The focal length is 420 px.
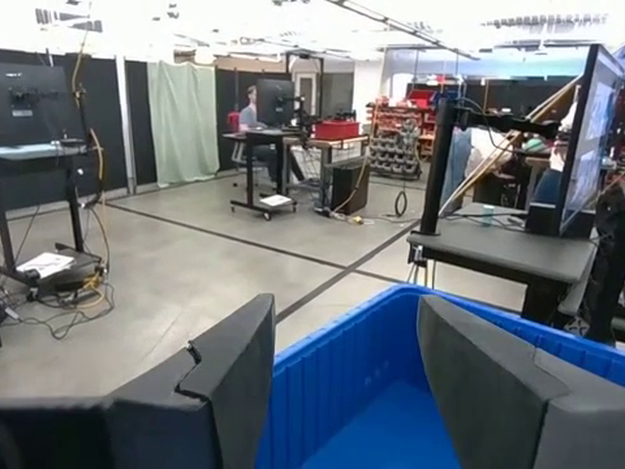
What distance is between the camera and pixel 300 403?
59.2 cm

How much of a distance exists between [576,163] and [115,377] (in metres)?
2.188

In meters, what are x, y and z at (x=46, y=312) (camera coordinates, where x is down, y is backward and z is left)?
(0.507, -2.722, 1.745)

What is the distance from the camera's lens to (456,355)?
0.274 feet

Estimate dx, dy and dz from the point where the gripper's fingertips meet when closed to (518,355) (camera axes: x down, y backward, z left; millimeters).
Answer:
(0, 38, -26)

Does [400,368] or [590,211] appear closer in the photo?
[400,368]

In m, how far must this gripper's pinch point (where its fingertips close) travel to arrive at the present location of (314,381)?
0.539

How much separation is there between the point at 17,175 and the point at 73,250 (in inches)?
31.59

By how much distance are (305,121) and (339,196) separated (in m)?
0.928

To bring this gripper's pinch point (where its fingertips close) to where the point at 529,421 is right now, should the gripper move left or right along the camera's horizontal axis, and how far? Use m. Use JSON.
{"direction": "right", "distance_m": 0.022}

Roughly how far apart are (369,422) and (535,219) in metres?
0.916

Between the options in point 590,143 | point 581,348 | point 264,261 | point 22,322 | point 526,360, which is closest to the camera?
point 526,360

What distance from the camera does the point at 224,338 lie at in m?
0.078

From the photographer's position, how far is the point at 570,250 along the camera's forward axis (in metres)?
1.161

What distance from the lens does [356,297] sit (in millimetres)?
3102

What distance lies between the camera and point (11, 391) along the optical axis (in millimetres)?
2009

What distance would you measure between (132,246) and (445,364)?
416.9 centimetres

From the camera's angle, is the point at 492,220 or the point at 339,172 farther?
the point at 339,172

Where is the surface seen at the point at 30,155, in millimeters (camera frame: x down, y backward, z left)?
(-509, -2689, 1821)

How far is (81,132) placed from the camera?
3030 mm

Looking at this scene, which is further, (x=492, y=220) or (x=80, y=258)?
(x=80, y=258)

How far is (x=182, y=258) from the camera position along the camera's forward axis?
365.0 cm

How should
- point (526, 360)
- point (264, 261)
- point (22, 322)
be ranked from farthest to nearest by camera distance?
point (264, 261) > point (22, 322) > point (526, 360)

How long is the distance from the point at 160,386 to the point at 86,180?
3465 millimetres

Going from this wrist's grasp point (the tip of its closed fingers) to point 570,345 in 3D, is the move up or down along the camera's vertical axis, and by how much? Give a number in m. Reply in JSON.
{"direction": "down", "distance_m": 0.145}

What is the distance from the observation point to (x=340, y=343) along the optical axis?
65.0 centimetres

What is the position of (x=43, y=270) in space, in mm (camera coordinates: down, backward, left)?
(256, -2970, 1920)
